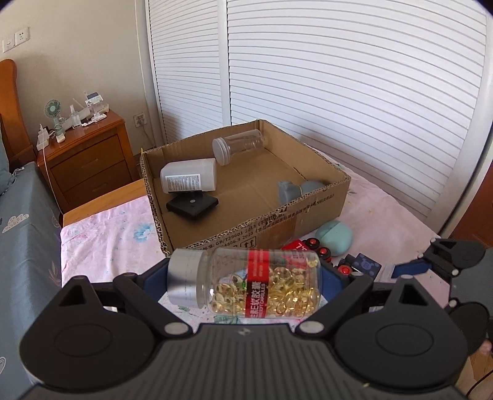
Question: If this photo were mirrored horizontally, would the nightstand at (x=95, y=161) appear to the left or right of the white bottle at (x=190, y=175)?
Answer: right

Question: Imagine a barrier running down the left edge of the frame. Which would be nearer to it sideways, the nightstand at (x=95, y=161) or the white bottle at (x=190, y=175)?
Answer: the nightstand

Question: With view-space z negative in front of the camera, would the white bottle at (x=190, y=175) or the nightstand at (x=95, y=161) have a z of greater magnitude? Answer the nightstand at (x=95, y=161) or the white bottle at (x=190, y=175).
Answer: the nightstand

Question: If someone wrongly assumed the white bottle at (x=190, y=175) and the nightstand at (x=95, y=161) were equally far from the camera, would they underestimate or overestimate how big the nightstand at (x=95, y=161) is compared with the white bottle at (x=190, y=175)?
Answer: underestimate

